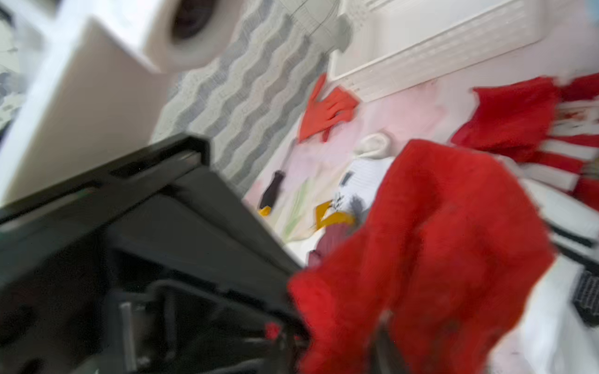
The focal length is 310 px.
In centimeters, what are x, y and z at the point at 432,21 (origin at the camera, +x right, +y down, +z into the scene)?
(22.0, -25.5, 48.2)

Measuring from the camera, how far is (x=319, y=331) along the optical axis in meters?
0.083

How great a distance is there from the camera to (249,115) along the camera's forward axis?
2.211ft

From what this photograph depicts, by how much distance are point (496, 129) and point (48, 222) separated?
0.361 meters

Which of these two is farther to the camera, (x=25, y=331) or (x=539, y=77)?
(x=539, y=77)

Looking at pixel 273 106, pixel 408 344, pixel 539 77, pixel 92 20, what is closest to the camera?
pixel 92 20

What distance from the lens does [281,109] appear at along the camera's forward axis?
2.285ft

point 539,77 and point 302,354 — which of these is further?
point 539,77

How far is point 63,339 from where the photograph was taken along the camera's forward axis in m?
0.092

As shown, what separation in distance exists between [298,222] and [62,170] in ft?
1.505

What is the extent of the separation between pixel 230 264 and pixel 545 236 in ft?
0.303

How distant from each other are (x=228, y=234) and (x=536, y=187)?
0.275 meters

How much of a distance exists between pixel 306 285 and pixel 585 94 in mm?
364

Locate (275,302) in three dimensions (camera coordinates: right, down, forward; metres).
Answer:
(-0.006, 0.031, 0.093)

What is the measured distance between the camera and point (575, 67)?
1.017ft

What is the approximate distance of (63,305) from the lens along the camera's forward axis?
0.086 m

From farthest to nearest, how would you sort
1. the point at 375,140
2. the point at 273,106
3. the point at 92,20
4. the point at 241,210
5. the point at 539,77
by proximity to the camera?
the point at 273,106 → the point at 375,140 → the point at 539,77 → the point at 241,210 → the point at 92,20

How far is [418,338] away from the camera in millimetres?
90

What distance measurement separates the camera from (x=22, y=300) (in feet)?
0.248

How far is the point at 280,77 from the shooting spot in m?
0.660

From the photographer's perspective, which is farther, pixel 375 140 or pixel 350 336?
pixel 375 140

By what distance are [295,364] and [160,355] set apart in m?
0.052

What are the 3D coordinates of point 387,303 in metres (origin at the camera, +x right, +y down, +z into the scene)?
(0.025, 0.030, 0.087)
